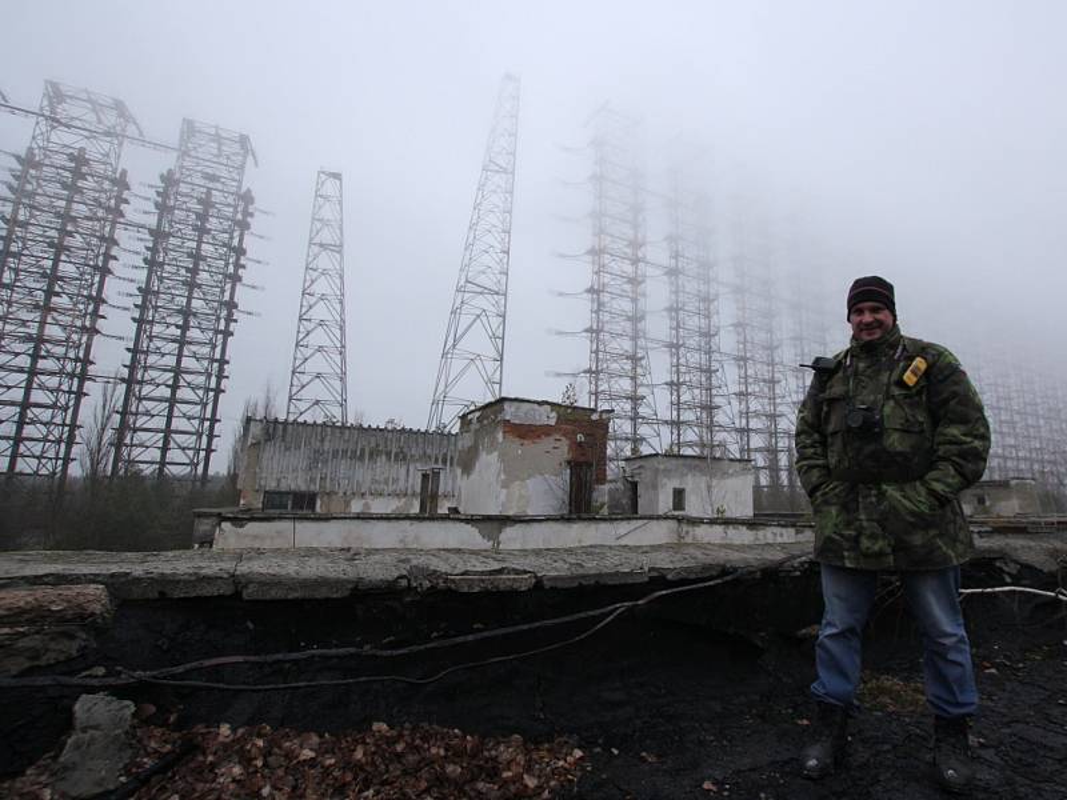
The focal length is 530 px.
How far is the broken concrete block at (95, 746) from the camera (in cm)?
174.9
